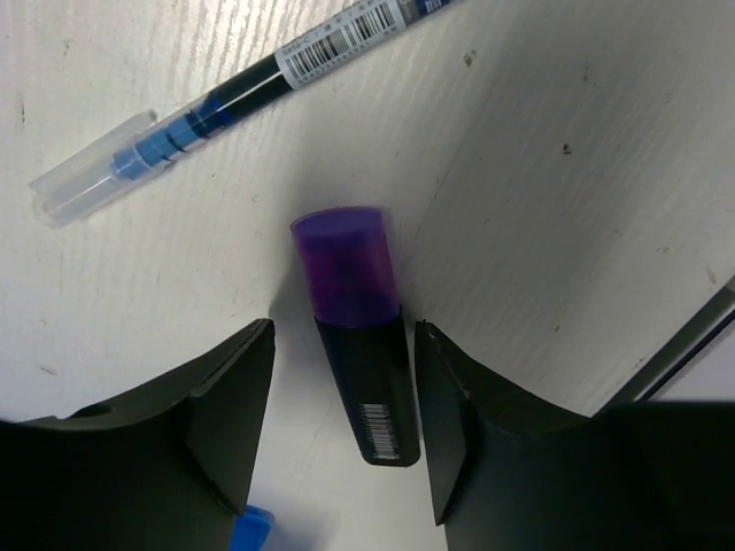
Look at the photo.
Prompt: How far into the scene is the purple-capped highlighter at (x=355, y=334), counting from the camera?
Response: 0.134 m

Prompt: What is the depth value of the spot at (x=230, y=102)?
Response: 0.111 m

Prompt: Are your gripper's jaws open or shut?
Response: My jaws are open, with one on each side of the marker.

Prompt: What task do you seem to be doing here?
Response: Picking up a highlighter

Prompt: How do pixel (x=552, y=201) and pixel (x=262, y=479) compare, which is closer to the camera?
Response: pixel (x=552, y=201)

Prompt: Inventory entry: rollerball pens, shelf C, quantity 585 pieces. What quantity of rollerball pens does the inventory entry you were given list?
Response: 585 pieces

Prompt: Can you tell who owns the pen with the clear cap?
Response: No, the photo can't show that

